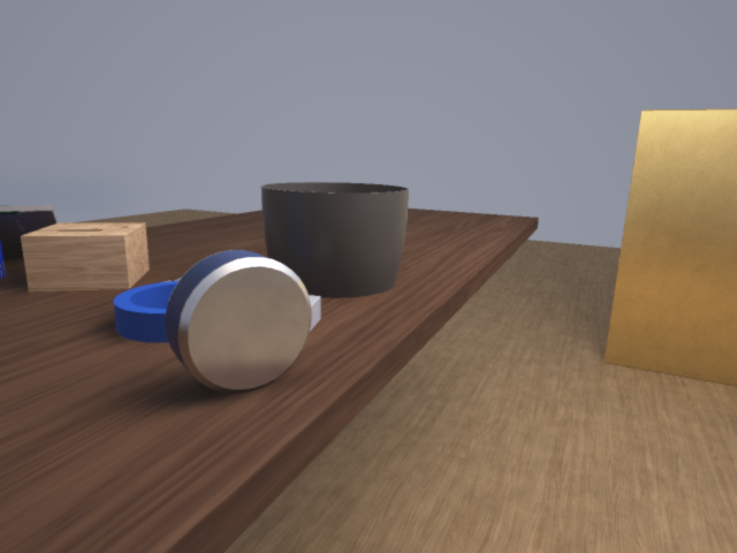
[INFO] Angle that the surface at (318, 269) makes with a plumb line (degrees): 9
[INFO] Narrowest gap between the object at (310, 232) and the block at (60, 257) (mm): 141
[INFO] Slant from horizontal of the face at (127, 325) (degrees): 90
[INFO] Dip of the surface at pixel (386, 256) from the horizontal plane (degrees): 82
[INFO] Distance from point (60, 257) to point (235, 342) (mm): 323
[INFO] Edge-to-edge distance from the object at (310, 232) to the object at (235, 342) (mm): 150
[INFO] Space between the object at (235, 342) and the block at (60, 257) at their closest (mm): 255
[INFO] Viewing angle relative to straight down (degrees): 76
